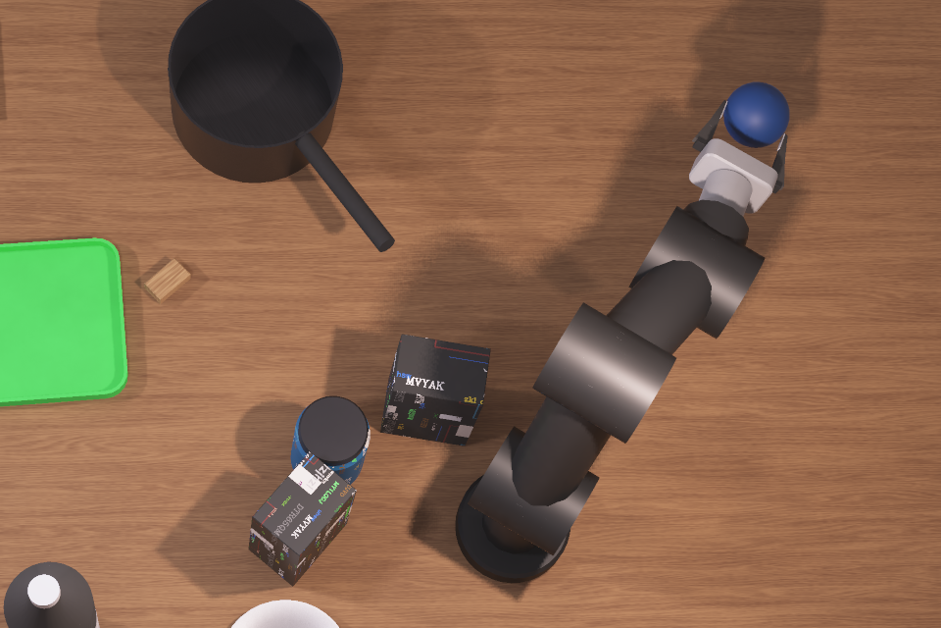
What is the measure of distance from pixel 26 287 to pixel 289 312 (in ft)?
0.99

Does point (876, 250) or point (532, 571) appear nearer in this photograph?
point (532, 571)

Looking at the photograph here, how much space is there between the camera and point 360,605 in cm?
248.0

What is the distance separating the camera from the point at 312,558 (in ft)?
8.03

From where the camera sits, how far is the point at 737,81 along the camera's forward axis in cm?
273.9

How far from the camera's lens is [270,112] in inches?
104.27

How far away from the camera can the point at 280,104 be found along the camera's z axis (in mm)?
2653

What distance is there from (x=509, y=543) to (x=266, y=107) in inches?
24.02

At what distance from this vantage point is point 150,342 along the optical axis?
8.354 feet

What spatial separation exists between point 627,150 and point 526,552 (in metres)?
0.52

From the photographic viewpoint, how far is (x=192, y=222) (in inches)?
102.28

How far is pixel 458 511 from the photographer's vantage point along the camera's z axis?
8.200ft

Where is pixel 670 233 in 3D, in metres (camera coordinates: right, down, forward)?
(0.204, -0.082, 2.264)

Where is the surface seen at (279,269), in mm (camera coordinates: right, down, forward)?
(-222, -52, 2593)

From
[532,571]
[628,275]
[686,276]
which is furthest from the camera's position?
[628,275]

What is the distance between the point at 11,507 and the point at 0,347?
186 millimetres

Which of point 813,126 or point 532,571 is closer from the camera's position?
point 532,571
